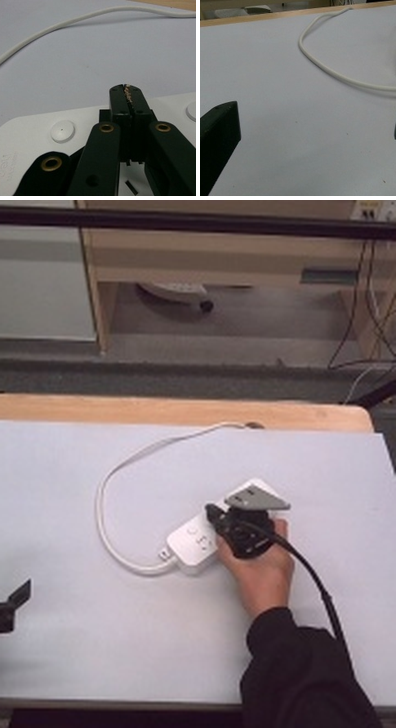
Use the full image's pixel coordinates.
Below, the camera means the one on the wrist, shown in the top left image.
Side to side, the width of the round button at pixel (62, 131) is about 1.4 centimeters.
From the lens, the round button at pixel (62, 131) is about 10.4 centimeters away.
